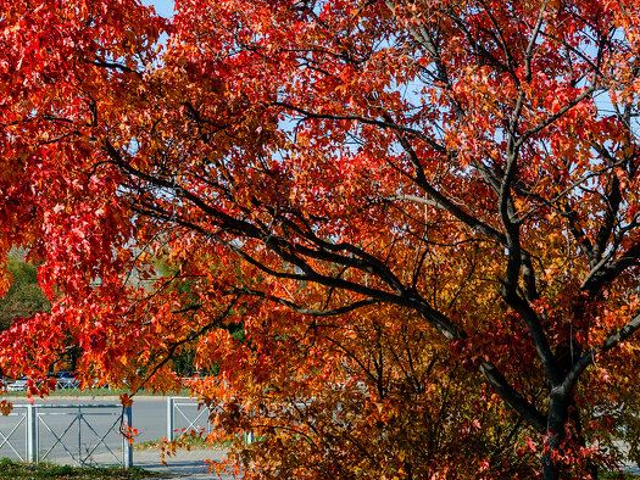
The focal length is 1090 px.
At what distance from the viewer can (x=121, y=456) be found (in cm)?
2113

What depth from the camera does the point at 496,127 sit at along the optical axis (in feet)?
25.0

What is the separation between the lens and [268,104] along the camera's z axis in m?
7.68

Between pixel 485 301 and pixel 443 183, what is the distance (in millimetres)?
1223

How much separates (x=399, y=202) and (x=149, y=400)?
29.7m

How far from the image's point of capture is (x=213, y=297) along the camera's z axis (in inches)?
348

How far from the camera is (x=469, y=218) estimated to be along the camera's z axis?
827cm

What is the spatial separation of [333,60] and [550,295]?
8.65 ft

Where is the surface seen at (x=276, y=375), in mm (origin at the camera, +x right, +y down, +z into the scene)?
(-371, 1191, 9888)

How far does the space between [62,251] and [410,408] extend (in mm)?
3962

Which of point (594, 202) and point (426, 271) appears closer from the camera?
point (594, 202)

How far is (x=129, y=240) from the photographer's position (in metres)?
7.71

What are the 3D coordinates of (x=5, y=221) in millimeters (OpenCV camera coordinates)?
(-1881, -127, 6916)

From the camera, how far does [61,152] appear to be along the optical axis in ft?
22.9

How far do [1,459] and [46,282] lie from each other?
41.5 feet

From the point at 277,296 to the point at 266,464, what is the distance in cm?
155

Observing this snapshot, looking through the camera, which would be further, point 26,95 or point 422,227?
point 422,227

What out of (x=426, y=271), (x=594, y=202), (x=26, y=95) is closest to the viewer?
(x=26, y=95)

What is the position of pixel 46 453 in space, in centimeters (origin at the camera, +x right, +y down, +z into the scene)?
(-485, 381, 2088)

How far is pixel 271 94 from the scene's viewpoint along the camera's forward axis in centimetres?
782

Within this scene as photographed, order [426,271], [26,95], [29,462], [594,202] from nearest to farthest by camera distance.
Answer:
1. [26,95]
2. [594,202]
3. [426,271]
4. [29,462]

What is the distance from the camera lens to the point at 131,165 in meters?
7.37

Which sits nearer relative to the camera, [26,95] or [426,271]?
[26,95]
